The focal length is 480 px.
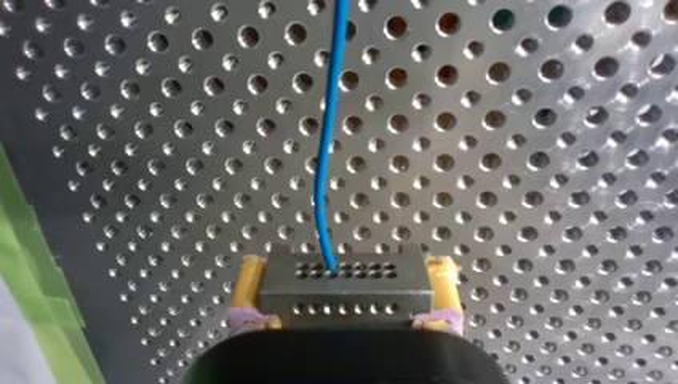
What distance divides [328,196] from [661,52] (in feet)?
0.484

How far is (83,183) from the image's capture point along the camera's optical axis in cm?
25.1

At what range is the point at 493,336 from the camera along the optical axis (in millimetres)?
275

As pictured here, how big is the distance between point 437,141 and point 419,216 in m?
0.043

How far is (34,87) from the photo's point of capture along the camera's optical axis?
22.4cm

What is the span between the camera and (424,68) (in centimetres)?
19.5

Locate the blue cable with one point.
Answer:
[327,160]

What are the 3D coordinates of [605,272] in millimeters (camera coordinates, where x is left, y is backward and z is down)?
(-131, -240, 33)

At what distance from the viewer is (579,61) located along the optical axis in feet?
0.612

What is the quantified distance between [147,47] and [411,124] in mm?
117

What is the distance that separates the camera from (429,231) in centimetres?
24.0

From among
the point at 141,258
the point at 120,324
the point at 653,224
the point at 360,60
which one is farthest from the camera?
the point at 120,324

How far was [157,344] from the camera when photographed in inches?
12.56

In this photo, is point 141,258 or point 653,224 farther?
point 141,258

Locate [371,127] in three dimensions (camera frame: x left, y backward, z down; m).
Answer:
(-0.014, -0.213, -0.035)

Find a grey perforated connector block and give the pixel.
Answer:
(344, 292)

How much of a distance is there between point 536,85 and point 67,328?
0.318 metres

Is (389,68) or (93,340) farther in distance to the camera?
(93,340)

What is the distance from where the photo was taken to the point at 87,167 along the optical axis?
24.9 cm
